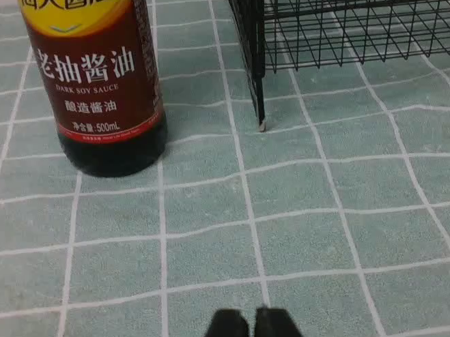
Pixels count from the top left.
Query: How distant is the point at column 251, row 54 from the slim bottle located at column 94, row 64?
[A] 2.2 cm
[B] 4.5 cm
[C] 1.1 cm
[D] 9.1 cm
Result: [D] 9.1 cm
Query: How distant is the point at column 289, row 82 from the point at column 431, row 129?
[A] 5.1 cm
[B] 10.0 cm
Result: [B] 10.0 cm
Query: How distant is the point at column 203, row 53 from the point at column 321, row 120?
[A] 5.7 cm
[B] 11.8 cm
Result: [B] 11.8 cm
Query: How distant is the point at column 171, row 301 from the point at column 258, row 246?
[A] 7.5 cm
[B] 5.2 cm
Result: [B] 5.2 cm
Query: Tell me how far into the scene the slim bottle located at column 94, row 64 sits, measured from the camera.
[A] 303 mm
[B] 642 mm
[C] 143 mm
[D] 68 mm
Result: [A] 303 mm
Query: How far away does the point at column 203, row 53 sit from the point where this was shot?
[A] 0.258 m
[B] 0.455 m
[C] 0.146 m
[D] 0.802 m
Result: [B] 0.455 m
